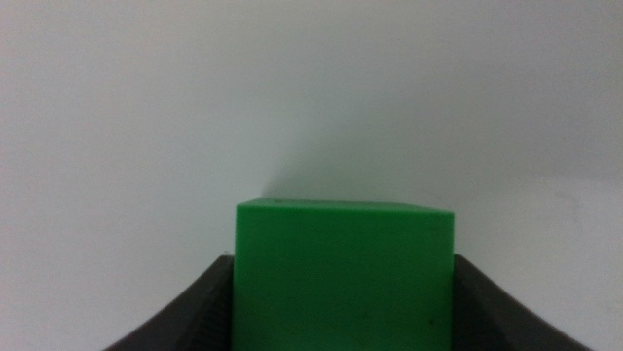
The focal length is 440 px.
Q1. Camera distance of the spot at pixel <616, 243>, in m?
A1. 0.153

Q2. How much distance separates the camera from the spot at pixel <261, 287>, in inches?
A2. 4.1

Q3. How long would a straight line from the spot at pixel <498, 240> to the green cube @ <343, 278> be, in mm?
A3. 75

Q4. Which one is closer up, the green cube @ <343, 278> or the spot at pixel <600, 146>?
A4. green cube @ <343, 278>

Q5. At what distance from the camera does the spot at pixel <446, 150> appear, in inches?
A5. 6.0

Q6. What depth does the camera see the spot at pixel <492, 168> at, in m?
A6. 0.153

